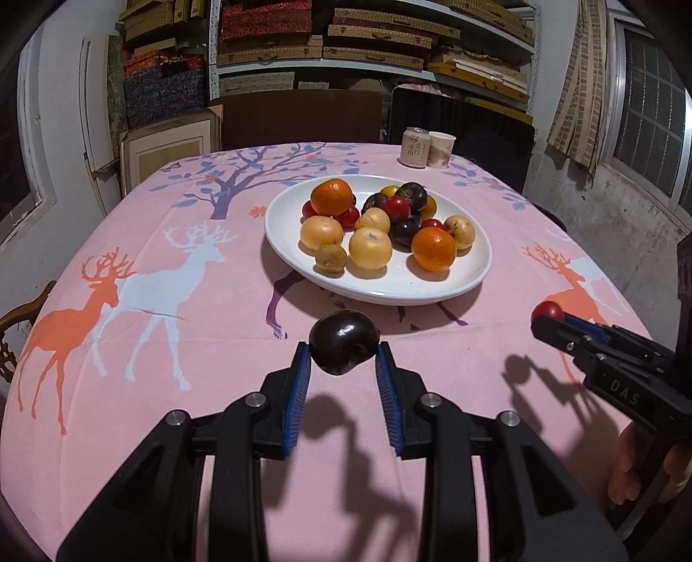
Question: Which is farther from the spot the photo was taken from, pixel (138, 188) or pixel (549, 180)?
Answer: pixel (549, 180)

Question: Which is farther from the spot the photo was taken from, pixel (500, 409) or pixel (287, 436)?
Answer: pixel (500, 409)

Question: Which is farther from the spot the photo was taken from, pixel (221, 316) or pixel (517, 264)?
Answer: pixel (517, 264)

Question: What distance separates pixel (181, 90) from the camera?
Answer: around 959 mm

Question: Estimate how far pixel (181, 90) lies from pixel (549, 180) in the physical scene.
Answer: around 2272 mm

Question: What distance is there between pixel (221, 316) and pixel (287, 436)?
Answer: around 172 mm

